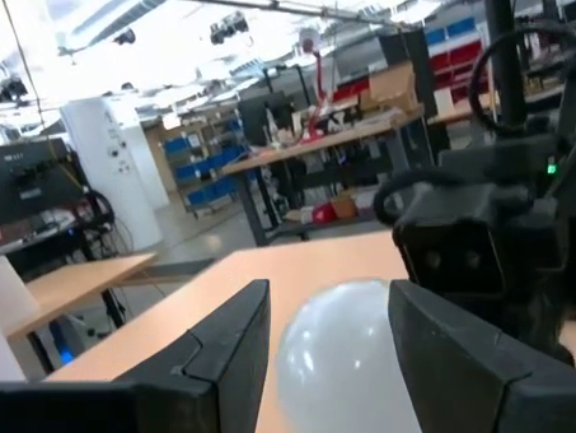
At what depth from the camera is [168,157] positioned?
5446mm

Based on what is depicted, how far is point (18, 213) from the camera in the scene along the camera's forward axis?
218.4 cm

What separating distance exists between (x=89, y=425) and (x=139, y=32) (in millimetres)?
5479

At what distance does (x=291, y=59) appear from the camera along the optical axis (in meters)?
5.115

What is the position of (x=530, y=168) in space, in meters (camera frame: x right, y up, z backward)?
(0.136, 0.027, -0.229)

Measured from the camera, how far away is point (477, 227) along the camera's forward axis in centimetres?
17.5

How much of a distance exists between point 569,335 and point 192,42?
523.6cm

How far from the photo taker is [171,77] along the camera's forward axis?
204.32 inches

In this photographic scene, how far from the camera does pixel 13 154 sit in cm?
218.7

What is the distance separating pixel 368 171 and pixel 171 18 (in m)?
3.331

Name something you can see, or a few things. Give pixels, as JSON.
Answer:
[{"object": "white globe", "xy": [336, 355]}]

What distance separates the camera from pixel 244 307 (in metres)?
0.084

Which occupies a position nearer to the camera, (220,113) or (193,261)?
(193,261)

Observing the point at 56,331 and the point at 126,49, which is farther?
the point at 126,49

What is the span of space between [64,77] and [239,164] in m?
3.020

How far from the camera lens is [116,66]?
4846 mm

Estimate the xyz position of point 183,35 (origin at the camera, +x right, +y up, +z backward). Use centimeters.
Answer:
(-124.3, 216.0, -495.3)

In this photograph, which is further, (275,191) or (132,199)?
(132,199)
